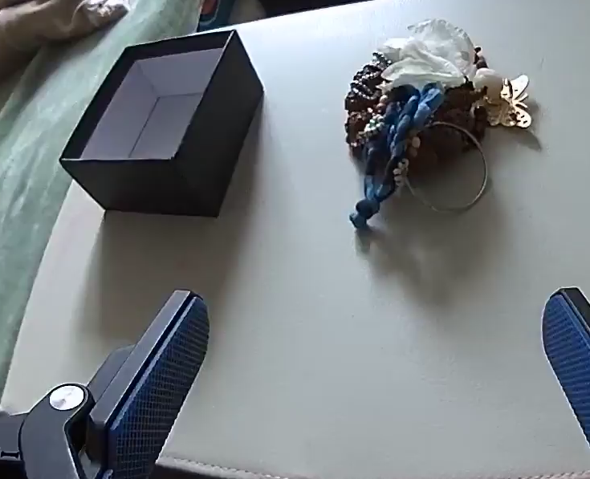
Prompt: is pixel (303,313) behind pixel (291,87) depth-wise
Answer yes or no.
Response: No.

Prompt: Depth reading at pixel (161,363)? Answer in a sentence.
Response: Along the camera's viewing axis, pixel (161,363) is 9.4 cm out.

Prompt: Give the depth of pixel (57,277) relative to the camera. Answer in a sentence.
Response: From where the picture was taken, pixel (57,277) is about 33.0 cm away.

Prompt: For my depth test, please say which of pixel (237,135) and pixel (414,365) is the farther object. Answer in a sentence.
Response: Of pixel (237,135) and pixel (414,365), the camera is farther from pixel (237,135).

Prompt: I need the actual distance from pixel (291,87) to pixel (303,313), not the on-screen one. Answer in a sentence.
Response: Pixel (291,87) and pixel (303,313) sit about 17.4 cm from each other.

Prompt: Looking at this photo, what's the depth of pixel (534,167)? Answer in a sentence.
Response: The camera's distance to pixel (534,167) comes out to 24.7 cm.

